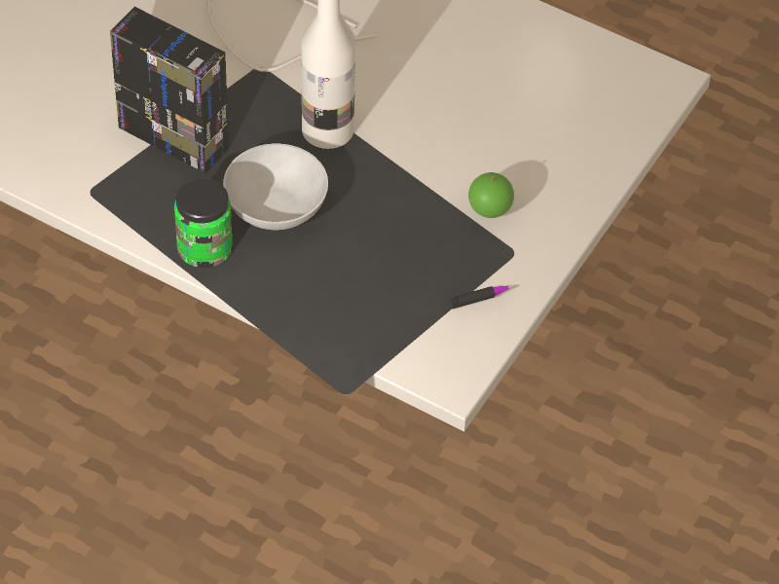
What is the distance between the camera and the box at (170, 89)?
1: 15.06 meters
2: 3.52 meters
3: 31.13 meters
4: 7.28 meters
2
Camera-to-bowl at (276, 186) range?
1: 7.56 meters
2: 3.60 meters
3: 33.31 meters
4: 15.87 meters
2
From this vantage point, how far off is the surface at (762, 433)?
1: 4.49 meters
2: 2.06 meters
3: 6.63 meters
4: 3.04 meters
1
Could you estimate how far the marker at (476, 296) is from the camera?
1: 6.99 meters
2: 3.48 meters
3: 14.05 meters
2
